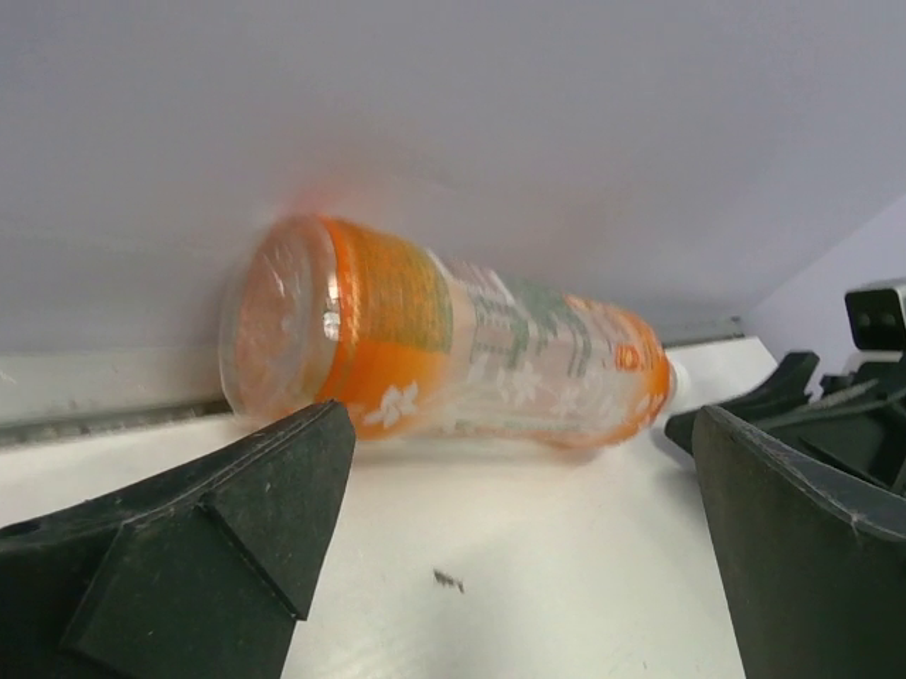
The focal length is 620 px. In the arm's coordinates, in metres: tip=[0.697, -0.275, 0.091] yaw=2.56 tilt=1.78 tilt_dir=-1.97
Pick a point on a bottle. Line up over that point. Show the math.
Bottle: at (457, 352)
Spot straight below the gripper: (362, 556)
Error right in the picture: about -0.012 m (as if seen from straight overhead; perspective puts the point's pixel right of the landing spot)
Error up in the picture: about 0.034 m
Picture right, in the arm's axes = (cos(yaw), sin(yaw)) = (cos(2.56), sin(2.56)) = (-0.836, 0.549)
Picture up, in the arm's axes = (-sin(yaw), cos(yaw)) = (-0.549, -0.836)
Move = error right * picture right + error up * picture up = -0.012 * (-0.836, 0.549) + 0.034 * (-0.549, -0.836) = (-0.009, -0.035) m
Target = tip + move = (0.697, -0.275) + (-0.009, -0.035) = (0.688, -0.310) m
Length of the move = sqrt((-0.009)^2 + (-0.035)^2) = 0.036 m
Lined up before moving (within 0.02 m)? 0.036 >= 0.02, so no
